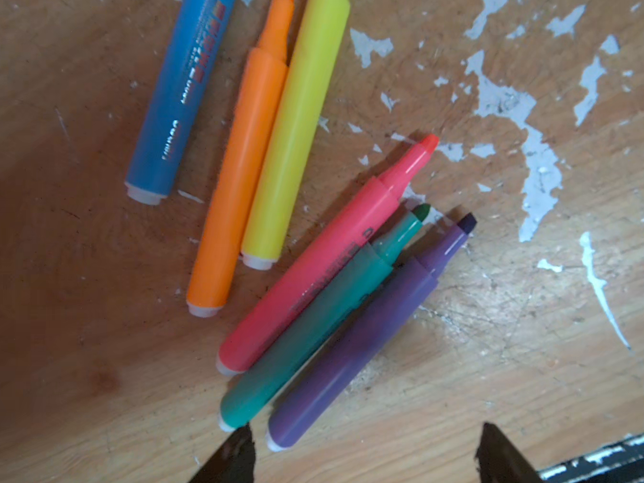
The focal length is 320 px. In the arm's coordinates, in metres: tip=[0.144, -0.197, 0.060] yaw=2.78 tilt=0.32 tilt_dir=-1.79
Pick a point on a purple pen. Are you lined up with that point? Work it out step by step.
Purple pen: pixel (338, 367)
Spot straight below the gripper: (361, 373)
Error right in the image ≈ -0.010 m
Error up in the image ≈ 0.004 m
Image right, in the arm's axes = (cos(yaw), sin(yaw)) = (cos(2.78), sin(2.78)) = (-0.935, 0.354)
Image up, in the arm's axes = (-sin(yaw), cos(yaw)) = (-0.354, -0.935)
Move = error right × image right + error up × image up = -0.010 × (-0.935, 0.354) + 0.004 × (-0.354, -0.935) = (0.008, -0.007) m
New position = tip + move = (0.144, -0.197) + (0.008, -0.007) = (0.152, -0.204) m
Distance to move = √(0.008² + (-0.007)²) = 0.011 m
Lined up (within 0.02 m)? 0.011 < 0.02, so yes
